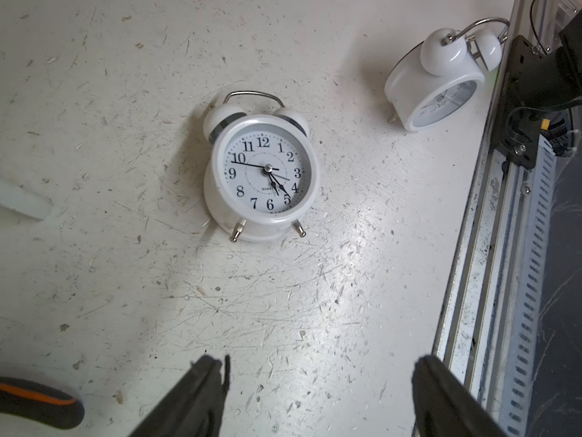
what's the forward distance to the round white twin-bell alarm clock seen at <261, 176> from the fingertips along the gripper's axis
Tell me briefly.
Estimated 5.5 in.
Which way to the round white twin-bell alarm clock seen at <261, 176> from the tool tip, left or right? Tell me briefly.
Left, as far as I can tell.
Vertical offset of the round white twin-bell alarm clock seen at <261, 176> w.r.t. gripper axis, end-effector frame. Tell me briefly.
Roughly 0.3 in up.
